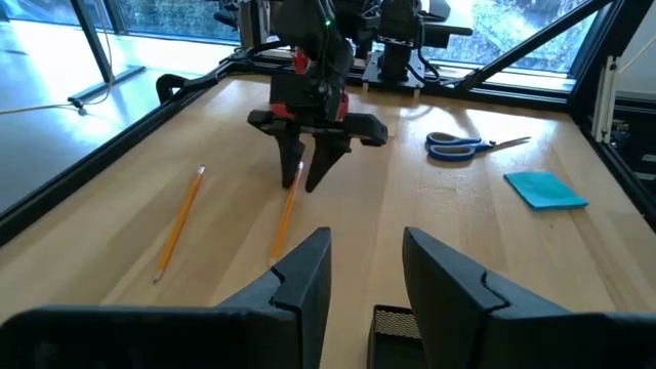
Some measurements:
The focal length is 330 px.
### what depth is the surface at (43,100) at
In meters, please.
Somewhere near 2.597 m.

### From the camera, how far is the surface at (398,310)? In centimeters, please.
It's 26.0 cm away.

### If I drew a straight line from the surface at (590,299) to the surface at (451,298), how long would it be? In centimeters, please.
Just about 35.9 cm.

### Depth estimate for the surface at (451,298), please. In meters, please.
0.073 m, roughly.

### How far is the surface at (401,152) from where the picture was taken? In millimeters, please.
It's 531 mm away.

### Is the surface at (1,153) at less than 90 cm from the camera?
nope

